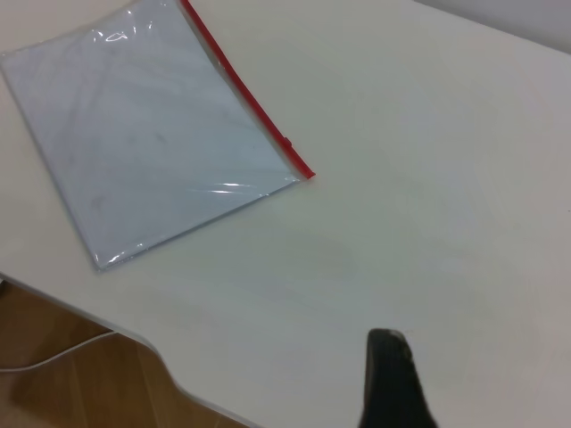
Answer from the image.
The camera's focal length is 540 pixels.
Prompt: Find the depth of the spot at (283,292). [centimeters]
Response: Roughly 50.6 centimeters.

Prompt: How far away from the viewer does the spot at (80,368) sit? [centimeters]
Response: Roughly 126.2 centimeters.

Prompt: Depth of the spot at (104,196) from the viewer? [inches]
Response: Roughly 21.4 inches.

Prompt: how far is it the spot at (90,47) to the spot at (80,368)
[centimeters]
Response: Around 85.7 centimeters.

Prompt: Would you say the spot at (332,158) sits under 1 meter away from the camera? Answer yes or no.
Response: Yes

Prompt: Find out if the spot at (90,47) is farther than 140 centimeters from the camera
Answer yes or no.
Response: No

